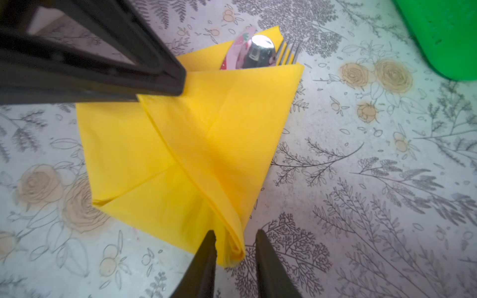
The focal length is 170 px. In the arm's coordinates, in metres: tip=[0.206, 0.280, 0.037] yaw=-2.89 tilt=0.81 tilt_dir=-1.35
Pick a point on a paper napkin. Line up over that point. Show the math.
Paper napkin: pixel (206, 134)
Going straight down, the gripper lands at: (234, 240)
Gap right in the image ≈ -0.018 m
Gap up in the image ≈ 0.056 m
Image right, in the arm's axes = (cos(yaw), sin(yaw)) = (cos(-2.89), sin(-2.89)) = (-0.969, -0.249)
Image up, in the arm's axes = (-sin(yaw), cos(yaw)) = (0.249, -0.969)
Move = gap right × image right + gap up × image up = -0.018 × (-0.969, -0.249) + 0.056 × (0.249, -0.969) = (0.031, -0.050) m
New position = tip + move = (0.206, 0.280) + (0.031, -0.050) = (0.237, 0.230) m
Distance to move = √(0.031² + (-0.050)²) = 0.059 m
Lined up already (within 0.02 m)? 0.059 ≥ 0.02, so no
